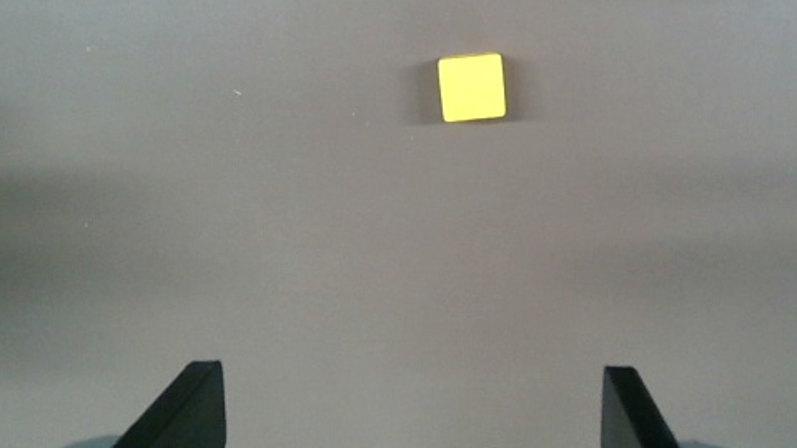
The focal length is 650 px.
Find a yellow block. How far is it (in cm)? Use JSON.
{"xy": [470, 79], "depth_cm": 50.6}
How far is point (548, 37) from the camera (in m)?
0.547
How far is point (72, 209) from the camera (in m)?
0.577
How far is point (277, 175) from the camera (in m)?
0.571
